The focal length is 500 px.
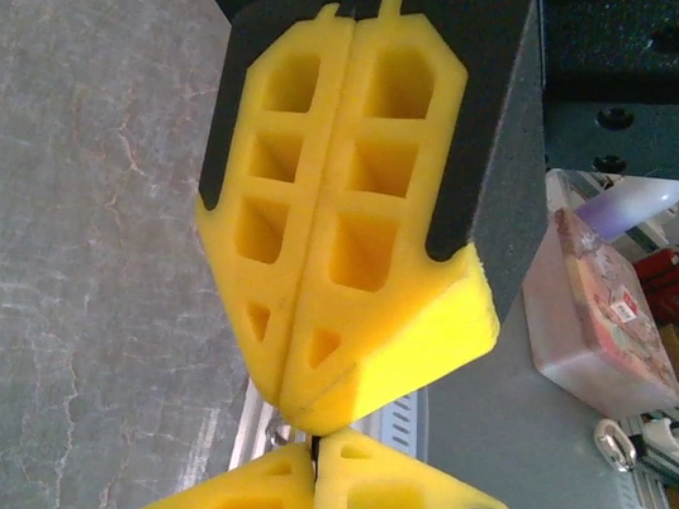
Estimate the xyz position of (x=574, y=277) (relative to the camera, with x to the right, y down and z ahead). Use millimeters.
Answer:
(298, 30, 649)

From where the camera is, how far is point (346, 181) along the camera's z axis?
7.5 centimetres

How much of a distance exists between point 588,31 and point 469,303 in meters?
0.057

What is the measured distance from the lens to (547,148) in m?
0.119

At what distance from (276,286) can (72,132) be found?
0.356 meters

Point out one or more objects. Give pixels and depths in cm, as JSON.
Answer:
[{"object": "table", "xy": [62, 219], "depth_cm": 32.2}, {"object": "tin", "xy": [601, 314], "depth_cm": 61.8}]

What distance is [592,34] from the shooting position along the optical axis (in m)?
0.093

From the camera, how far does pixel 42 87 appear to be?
0.366 m

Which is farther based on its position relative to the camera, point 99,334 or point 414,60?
point 99,334

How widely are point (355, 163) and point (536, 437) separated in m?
0.564

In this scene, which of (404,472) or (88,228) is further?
(88,228)

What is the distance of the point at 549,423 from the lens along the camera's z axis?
0.583 meters

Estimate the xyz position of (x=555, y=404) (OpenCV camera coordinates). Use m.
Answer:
(0.263, 0.184, 0.616)

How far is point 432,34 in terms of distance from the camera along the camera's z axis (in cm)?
7.2

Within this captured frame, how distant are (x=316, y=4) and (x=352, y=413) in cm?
6.8

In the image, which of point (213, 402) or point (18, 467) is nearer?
point (18, 467)

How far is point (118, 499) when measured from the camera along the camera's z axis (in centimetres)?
26.0

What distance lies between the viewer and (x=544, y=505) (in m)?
0.499
